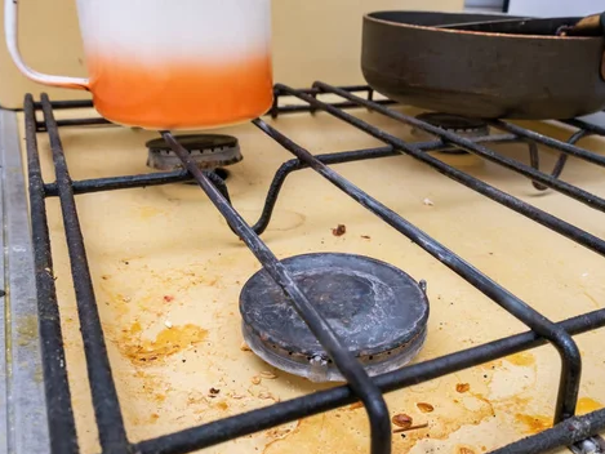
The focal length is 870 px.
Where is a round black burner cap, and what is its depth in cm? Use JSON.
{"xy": [346, 307], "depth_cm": 51.8}
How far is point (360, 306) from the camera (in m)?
0.519
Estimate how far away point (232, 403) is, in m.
0.476
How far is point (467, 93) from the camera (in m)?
0.733
